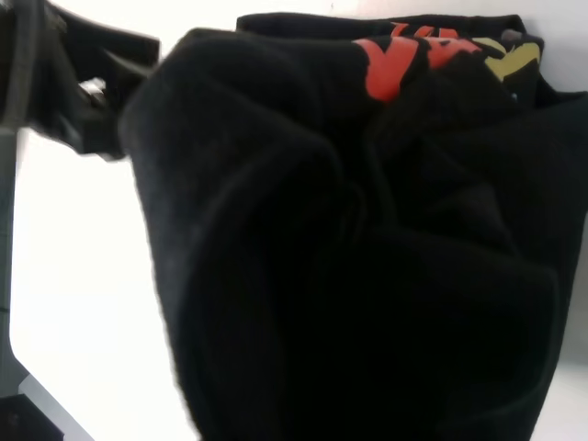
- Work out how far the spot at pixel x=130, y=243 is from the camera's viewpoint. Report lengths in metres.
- Roughly 0.520 metres.
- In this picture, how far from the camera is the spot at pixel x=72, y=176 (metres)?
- Approximately 0.592 metres.
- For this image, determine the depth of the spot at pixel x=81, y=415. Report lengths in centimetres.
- 62.2 centimetres, roughly.
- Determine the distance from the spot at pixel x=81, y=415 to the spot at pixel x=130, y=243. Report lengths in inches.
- Close to 9.3 inches.
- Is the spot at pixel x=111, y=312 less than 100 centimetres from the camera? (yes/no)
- Yes.
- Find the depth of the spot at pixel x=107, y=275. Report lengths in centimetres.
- The spot at pixel x=107, y=275 sits about 55.6 centimetres away.
